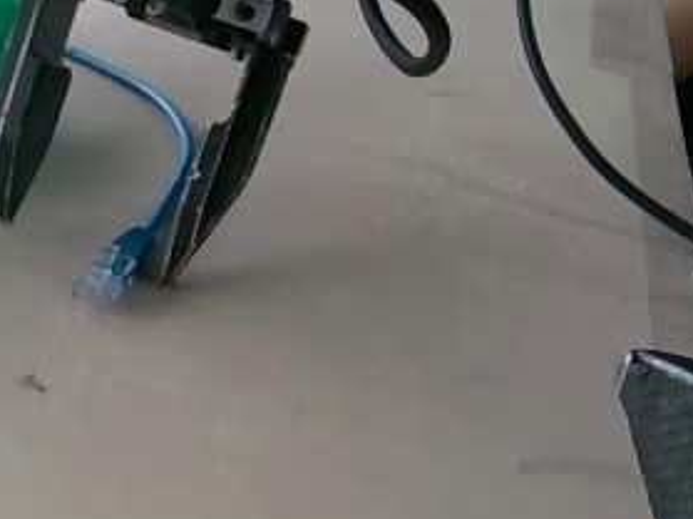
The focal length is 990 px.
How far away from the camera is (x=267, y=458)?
23.2 centimetres

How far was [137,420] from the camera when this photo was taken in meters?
0.235

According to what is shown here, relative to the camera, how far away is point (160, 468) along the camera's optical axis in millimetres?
221

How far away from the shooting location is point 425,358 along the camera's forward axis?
285 millimetres

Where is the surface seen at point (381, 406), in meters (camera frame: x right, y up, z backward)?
(0.009, -0.039, -0.260)

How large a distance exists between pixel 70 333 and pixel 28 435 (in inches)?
1.77

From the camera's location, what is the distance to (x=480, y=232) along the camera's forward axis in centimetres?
36.4

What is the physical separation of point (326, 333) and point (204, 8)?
0.097 m

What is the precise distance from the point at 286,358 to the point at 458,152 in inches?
7.14

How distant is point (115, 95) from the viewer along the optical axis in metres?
0.418

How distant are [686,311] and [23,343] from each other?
21.3 centimetres

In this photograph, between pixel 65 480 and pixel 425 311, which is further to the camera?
pixel 425 311

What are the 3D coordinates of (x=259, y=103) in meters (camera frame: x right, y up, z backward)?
(-0.026, 0.045, -0.289)

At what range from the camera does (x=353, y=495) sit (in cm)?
22.6

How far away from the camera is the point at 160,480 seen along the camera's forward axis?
0.713 feet

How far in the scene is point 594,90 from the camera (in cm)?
52.6

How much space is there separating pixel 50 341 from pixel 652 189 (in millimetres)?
264

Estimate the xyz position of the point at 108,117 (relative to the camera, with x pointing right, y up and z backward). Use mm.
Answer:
(-97, 58, -396)

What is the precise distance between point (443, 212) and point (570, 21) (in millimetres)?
331
